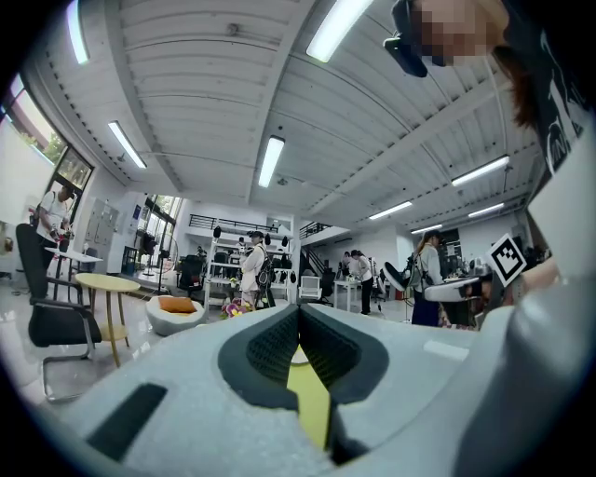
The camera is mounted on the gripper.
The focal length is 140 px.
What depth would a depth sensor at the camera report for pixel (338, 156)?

~2.23 meters

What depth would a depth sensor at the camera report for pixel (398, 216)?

~4.28 meters

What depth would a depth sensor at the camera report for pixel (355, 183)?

~2.68 meters

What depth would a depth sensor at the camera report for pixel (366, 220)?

~4.89 meters

